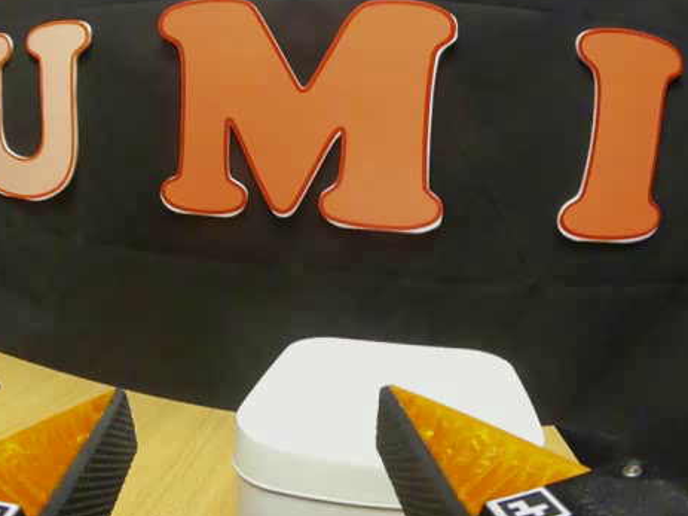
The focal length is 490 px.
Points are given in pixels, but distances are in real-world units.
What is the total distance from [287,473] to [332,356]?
0.16 m

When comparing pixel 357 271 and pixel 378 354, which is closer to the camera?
pixel 378 354

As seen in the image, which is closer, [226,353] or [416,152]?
[416,152]

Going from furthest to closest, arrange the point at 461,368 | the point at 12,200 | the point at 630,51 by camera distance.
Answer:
the point at 12,200 > the point at 630,51 > the point at 461,368

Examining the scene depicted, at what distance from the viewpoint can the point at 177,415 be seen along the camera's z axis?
65.7 cm

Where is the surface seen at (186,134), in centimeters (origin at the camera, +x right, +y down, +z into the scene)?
(-17.9, -16.0, 51.2)

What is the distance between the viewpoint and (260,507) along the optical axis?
237mm

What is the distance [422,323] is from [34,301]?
0.60 m

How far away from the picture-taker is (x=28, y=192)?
57.4cm

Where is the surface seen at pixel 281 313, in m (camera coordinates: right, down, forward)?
(-0.077, 0.080, 0.603)

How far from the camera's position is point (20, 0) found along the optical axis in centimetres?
46.4

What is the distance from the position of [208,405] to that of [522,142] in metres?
0.60

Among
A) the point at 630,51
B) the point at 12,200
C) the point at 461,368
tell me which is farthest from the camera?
the point at 12,200

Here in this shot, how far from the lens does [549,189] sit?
508mm

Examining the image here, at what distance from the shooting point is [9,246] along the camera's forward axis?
24.51 inches

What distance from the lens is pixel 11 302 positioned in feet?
2.20

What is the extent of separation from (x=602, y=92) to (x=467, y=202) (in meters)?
0.22

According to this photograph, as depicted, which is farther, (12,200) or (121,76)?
(12,200)

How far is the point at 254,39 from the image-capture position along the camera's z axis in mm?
463

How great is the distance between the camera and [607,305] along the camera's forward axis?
1.834 feet

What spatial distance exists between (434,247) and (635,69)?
0.35m

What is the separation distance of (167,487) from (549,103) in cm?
65.4

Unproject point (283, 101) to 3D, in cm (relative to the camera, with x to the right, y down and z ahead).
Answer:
(-6.2, -19.0, 48.7)
